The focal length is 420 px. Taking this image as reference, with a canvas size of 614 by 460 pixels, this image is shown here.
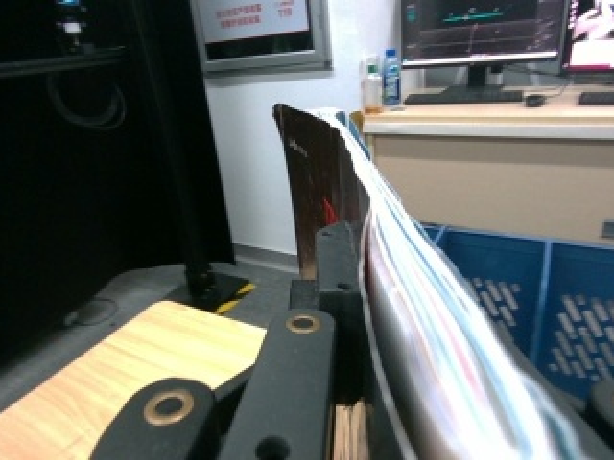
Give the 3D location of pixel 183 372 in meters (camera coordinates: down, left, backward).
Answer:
(0.214, 0.185, -0.627)

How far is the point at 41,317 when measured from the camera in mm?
1624

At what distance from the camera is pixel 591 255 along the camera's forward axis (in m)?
0.318

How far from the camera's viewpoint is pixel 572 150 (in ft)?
4.018

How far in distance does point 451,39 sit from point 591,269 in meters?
1.593

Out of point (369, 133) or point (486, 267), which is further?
point (369, 133)

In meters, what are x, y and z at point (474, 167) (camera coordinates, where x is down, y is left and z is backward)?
(-0.212, -0.573, -1.399)

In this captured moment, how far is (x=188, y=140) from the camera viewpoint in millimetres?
1651

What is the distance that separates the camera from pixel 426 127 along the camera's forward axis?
1.420 m

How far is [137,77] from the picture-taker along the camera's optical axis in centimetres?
152.7

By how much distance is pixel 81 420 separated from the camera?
0.569 metres

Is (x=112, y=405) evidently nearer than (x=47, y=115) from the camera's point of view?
Yes

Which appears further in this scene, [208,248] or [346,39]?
[208,248]

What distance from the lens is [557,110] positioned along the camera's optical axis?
130.2 centimetres

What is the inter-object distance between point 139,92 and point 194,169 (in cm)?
34.5

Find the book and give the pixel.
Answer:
(377, 250)

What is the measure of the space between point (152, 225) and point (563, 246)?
5.889ft

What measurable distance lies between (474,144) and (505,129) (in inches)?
4.28
